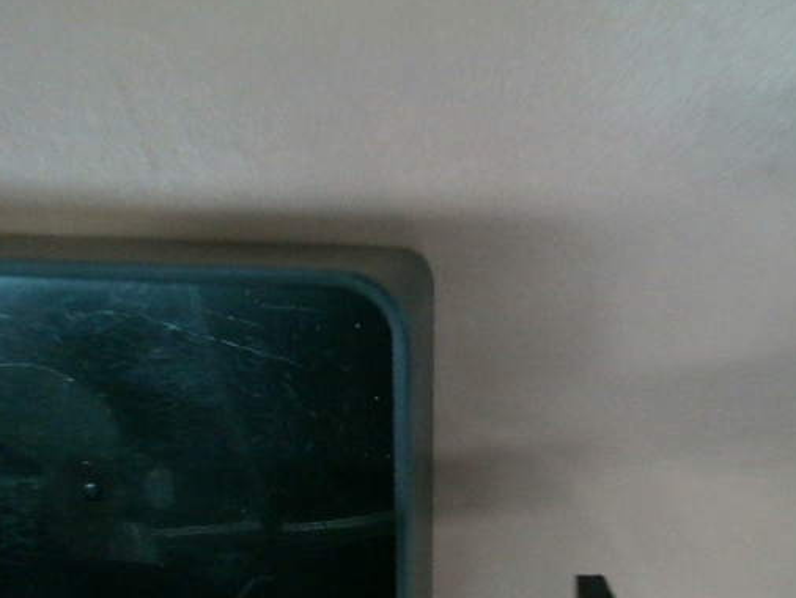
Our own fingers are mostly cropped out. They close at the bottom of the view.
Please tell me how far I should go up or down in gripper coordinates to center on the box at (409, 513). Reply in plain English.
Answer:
It's 0.021 meters up in the gripper's frame.
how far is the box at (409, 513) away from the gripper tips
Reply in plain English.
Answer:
Distance is 0.022 meters.
